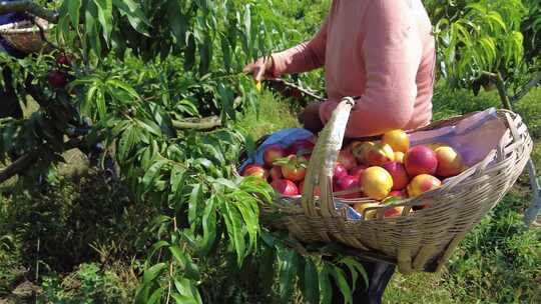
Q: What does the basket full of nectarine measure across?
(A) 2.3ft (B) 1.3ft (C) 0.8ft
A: B
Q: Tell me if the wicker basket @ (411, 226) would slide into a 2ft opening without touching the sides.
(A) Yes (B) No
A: A
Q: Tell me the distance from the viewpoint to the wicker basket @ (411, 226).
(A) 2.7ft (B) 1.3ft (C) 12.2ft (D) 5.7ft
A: D
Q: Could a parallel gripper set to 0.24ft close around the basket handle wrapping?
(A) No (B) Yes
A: B
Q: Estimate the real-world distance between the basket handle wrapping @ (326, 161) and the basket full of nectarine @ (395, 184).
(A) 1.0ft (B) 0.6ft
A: A
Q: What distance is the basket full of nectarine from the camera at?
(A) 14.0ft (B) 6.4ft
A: B
